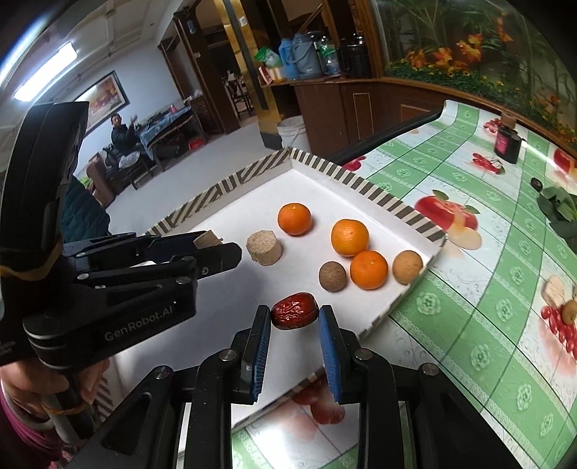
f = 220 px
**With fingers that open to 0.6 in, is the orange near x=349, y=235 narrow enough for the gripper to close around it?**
Nope.

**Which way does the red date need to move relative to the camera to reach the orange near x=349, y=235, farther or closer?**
Farther.

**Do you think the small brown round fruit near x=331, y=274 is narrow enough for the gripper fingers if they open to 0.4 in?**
Nope.

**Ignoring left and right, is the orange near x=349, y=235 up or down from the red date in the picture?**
Up.

